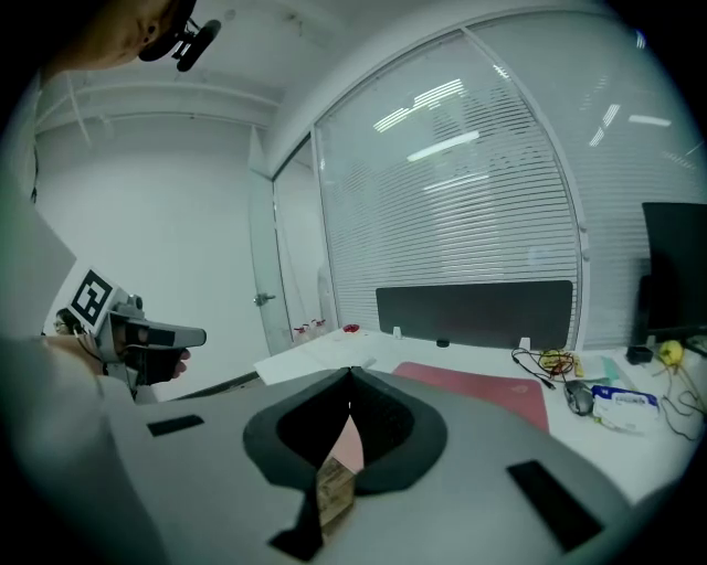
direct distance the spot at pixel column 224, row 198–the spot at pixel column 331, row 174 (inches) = 54.2
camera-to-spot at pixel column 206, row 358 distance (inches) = 51.1
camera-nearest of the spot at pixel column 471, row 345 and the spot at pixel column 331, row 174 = spot at pixel column 471, row 345
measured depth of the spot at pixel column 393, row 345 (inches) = 27.2
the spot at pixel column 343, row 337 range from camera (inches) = 34.0
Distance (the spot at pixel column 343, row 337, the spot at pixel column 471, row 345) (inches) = 23.8
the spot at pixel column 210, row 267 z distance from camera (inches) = 54.5
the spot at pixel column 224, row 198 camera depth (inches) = 56.9
